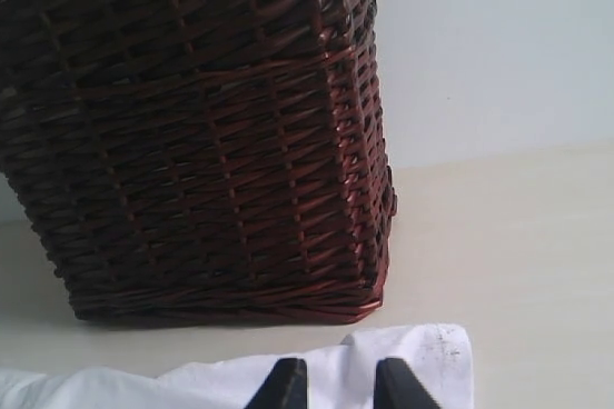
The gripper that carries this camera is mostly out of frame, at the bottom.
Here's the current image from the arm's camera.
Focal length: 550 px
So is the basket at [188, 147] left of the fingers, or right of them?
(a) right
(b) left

(b)

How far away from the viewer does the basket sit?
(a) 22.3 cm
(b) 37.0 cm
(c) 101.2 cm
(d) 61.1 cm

(b)

